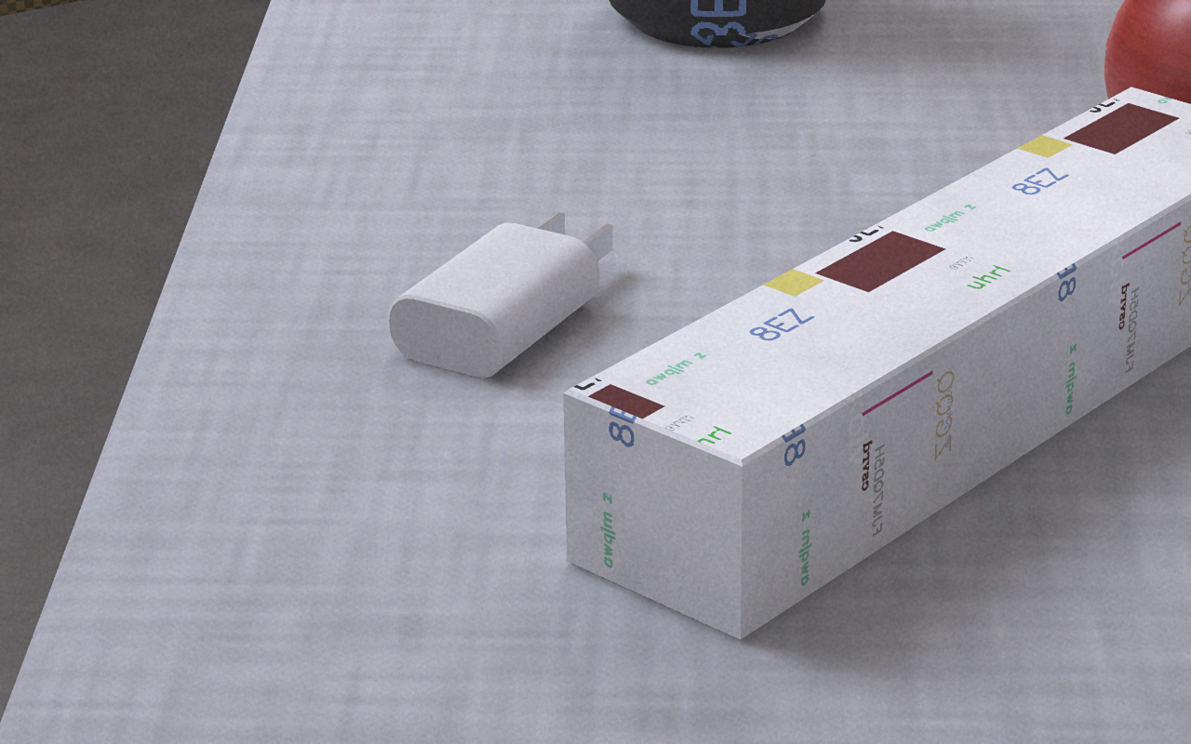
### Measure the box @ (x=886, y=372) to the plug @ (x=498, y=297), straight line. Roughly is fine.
Roughly 112 mm in a straight line.

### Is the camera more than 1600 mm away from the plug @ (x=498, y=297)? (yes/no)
No.

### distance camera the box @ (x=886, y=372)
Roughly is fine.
It's 584 mm away.

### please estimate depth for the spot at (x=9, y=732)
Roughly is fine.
Close to 550 mm.

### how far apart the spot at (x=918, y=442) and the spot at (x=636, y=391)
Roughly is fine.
About 59 mm apart.

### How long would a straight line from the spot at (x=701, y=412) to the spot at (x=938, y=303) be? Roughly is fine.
It's about 65 mm.

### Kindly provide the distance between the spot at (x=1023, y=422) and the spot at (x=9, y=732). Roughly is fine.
~213 mm

